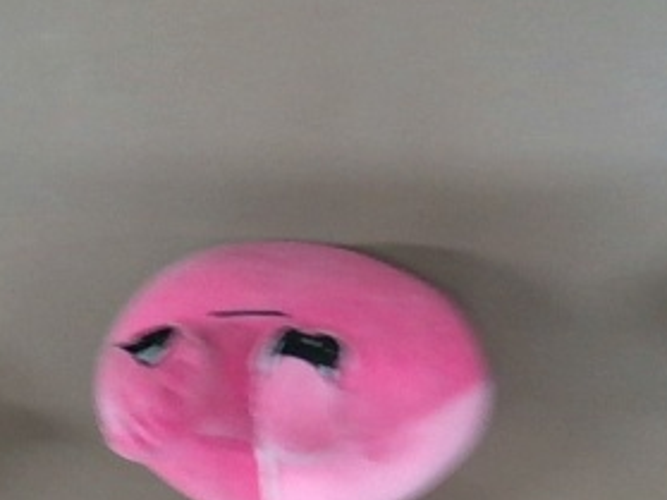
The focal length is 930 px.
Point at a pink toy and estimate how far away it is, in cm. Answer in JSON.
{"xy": [297, 386], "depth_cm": 34.4}
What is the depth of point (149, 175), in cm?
53.3
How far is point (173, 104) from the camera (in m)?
0.519
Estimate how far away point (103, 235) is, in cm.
54.9
